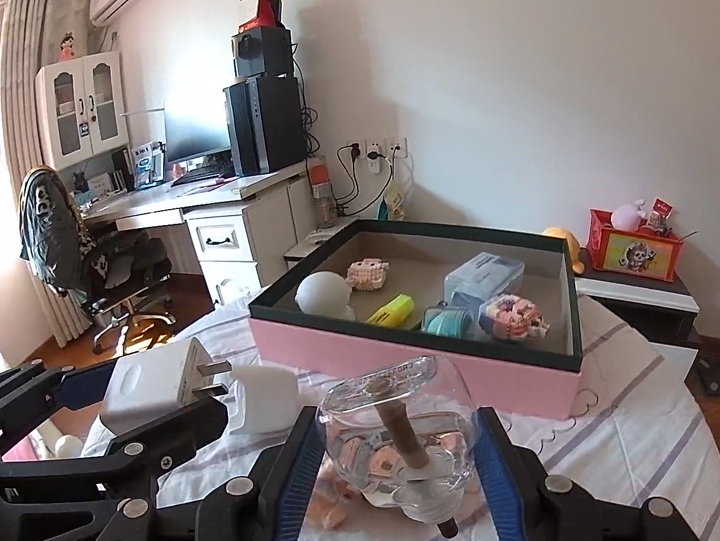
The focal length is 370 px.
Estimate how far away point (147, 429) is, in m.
0.10
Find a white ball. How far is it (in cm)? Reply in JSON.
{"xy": [324, 291], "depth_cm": 31.2}
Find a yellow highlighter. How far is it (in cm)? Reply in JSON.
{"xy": [387, 313], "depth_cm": 35.4}
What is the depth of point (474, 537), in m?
0.18
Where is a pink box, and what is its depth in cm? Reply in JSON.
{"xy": [535, 377], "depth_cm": 24.1}
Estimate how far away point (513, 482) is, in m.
0.08
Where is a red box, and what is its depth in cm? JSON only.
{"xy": [644, 254], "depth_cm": 102.9}
